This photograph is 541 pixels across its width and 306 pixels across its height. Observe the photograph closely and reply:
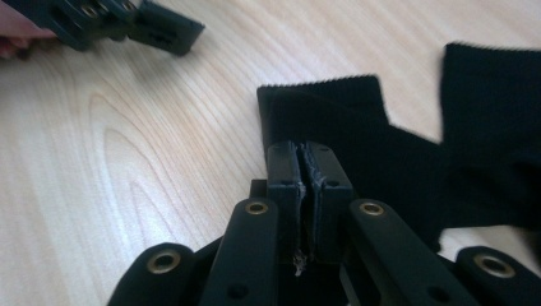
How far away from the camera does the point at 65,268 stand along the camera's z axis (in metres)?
0.133

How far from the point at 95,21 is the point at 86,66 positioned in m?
0.066

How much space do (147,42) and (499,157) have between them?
0.210 meters

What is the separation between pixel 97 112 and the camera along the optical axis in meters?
0.167

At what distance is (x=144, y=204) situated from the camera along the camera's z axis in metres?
0.145

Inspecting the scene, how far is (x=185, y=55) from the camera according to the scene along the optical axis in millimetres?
184

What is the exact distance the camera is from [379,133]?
147 millimetres

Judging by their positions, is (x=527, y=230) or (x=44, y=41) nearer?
(x=527, y=230)

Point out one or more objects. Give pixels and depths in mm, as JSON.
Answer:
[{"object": "black ribbed knit sock", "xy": [332, 120], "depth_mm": 150}]

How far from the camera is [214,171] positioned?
15.2cm

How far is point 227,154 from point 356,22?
5.22 inches

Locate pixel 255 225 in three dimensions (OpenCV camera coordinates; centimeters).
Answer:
(-0.3, 1.7, 6.7)

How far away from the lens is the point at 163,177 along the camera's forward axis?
0.151 metres

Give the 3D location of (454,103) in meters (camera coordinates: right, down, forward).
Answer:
(0.113, -0.030, 0.168)

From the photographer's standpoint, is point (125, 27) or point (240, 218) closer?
point (240, 218)

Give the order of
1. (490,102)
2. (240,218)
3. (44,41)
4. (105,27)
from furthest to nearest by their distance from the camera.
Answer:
(44,41)
(490,102)
(105,27)
(240,218)

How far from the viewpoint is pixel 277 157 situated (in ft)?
0.314

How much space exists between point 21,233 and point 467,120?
0.826 ft
